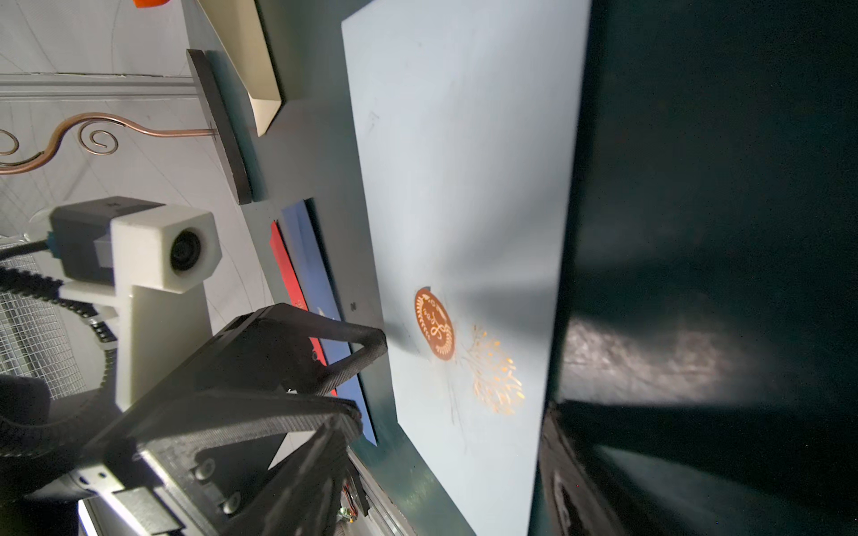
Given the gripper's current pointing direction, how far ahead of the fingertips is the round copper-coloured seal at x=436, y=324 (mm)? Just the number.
47
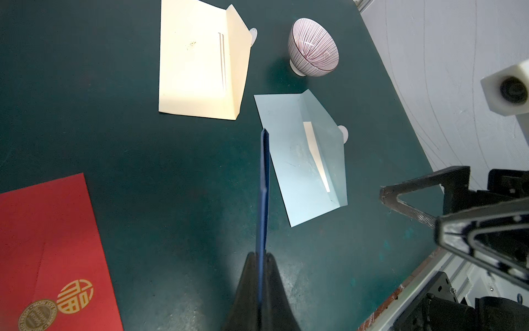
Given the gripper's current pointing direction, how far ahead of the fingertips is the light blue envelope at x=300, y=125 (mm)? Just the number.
319
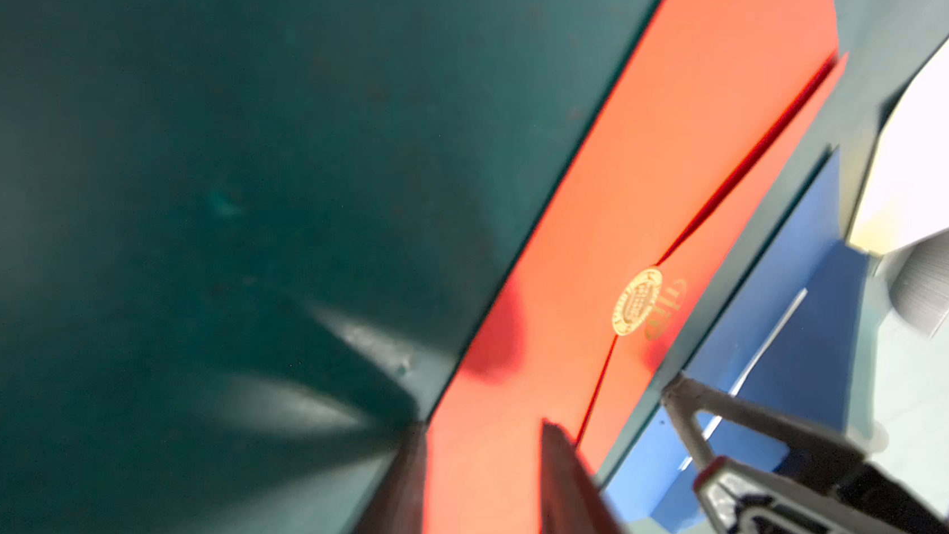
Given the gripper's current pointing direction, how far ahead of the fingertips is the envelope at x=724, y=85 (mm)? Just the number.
54
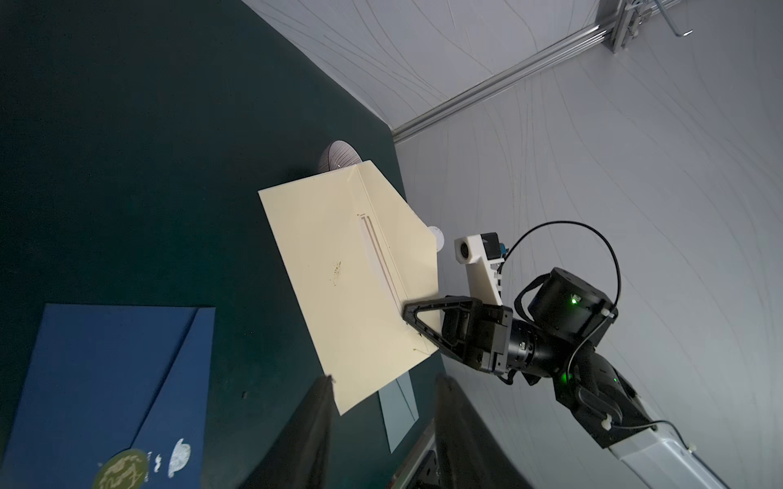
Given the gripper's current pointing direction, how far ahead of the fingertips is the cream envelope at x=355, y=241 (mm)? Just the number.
192
